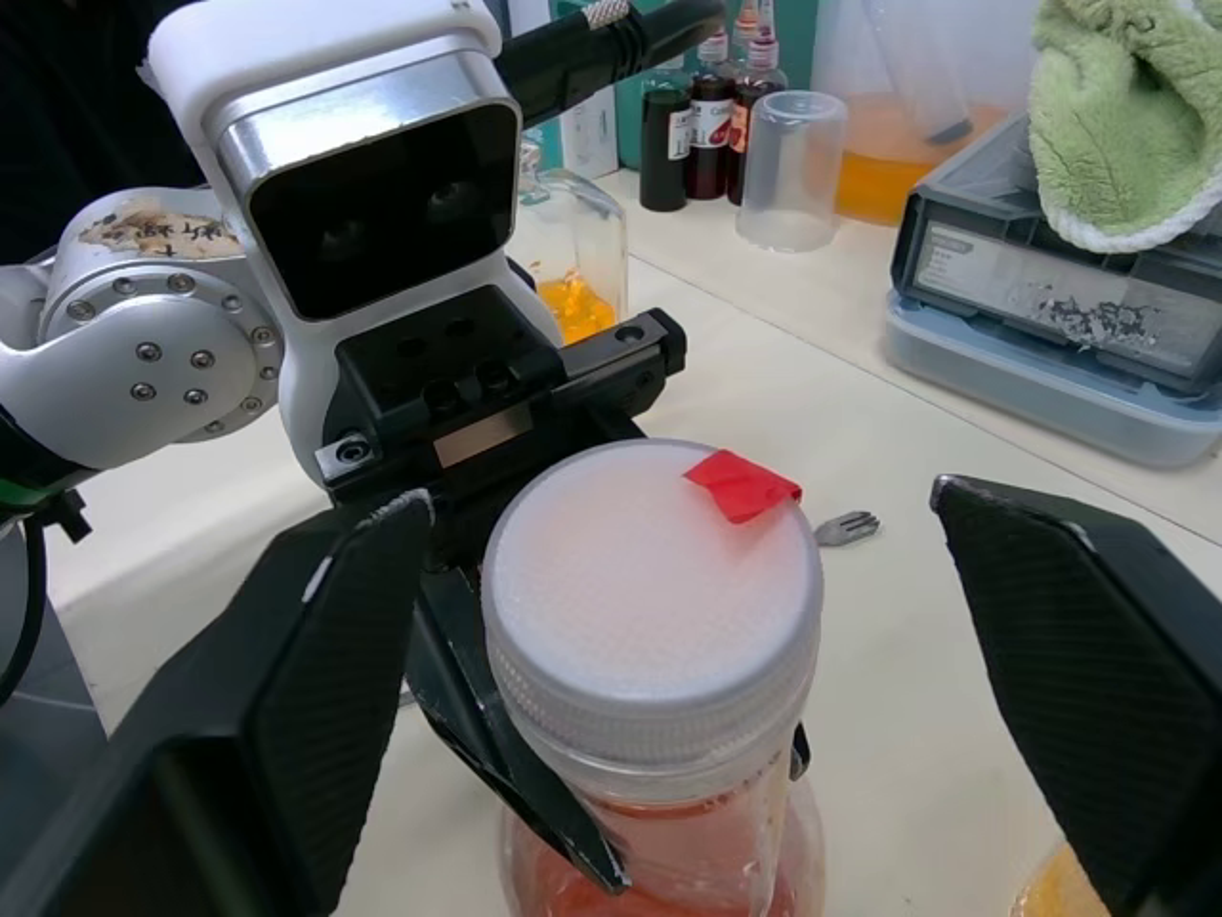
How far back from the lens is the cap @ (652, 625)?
83 mm
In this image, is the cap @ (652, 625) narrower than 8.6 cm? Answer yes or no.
yes
